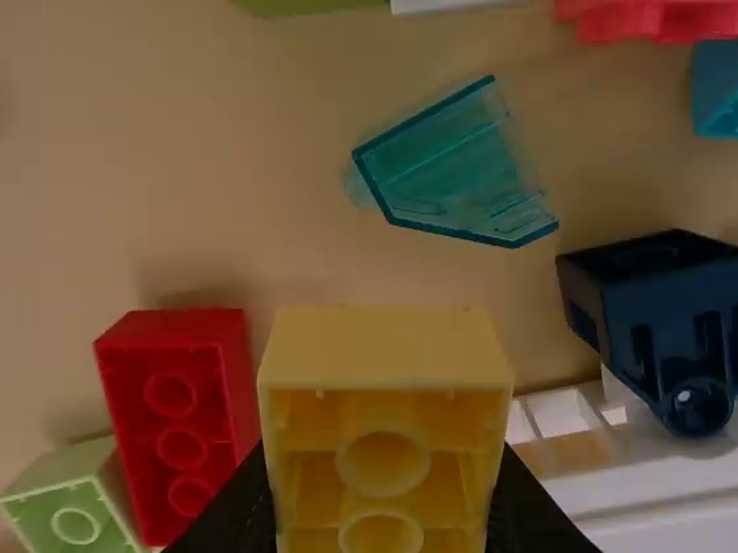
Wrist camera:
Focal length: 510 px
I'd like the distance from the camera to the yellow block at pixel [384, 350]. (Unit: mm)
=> The yellow block at pixel [384, 350] appears at a camera distance of 71 mm.
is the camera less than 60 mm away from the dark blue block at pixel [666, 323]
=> No
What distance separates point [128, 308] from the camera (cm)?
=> Point [128, 308] appears at a camera distance of 14.5 cm.
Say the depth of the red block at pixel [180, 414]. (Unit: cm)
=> The camera is separated from the red block at pixel [180, 414] by 12.8 cm.
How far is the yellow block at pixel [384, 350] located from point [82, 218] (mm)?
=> A straight line from the yellow block at pixel [384, 350] to point [82, 218] would be 106 mm long.
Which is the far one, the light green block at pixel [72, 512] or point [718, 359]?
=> Between the light green block at pixel [72, 512] and point [718, 359], the one lying at greater depth is the light green block at pixel [72, 512].
